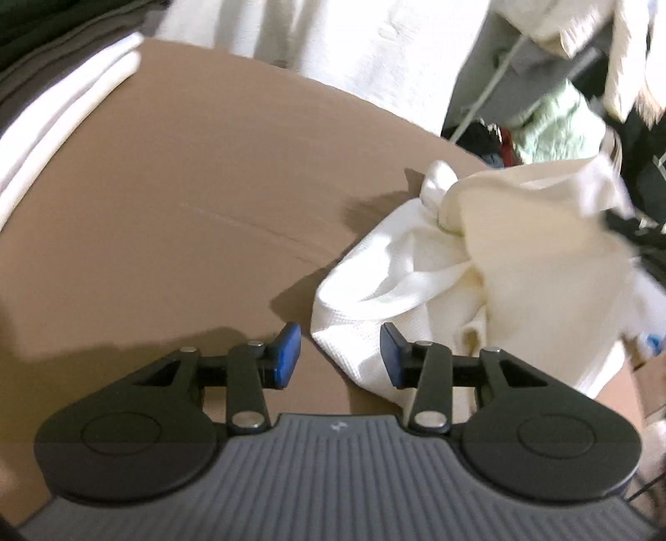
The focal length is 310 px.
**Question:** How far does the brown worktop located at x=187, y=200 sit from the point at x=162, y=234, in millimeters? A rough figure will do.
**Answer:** ~39mm

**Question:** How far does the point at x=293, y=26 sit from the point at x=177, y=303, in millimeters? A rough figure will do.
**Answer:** ~717mm

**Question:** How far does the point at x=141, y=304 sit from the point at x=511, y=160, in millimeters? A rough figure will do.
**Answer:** ~1265mm

